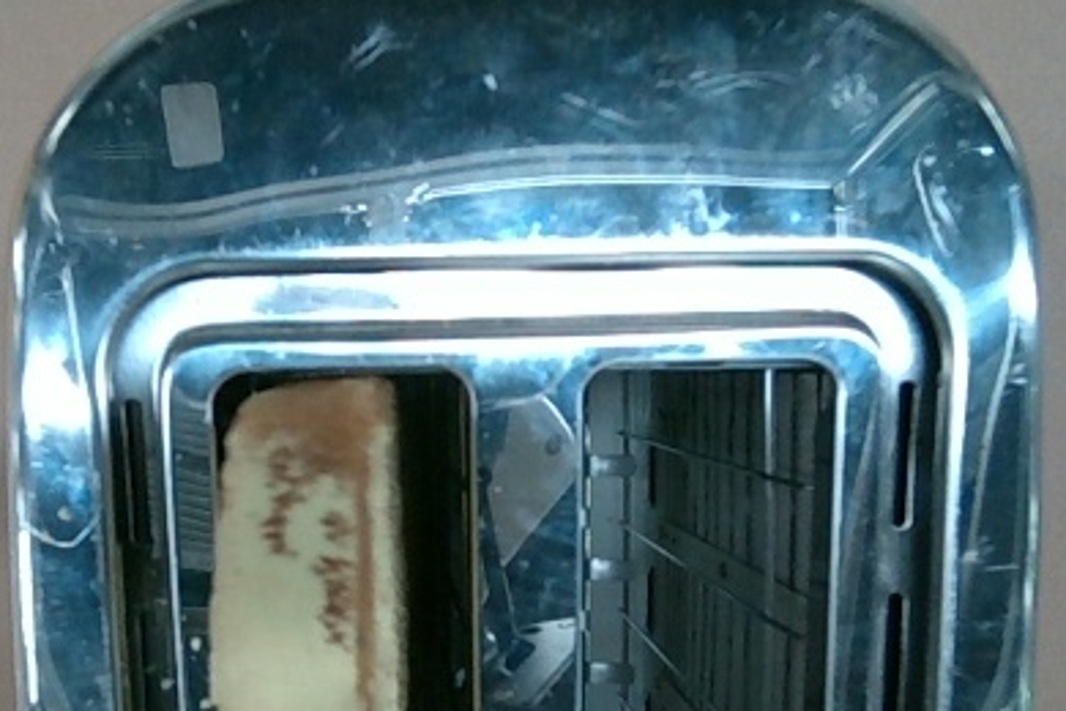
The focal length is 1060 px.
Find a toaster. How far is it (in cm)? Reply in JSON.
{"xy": [673, 231], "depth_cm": 14.3}
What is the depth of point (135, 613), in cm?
15.3
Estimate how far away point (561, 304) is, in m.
0.15
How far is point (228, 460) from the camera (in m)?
0.13
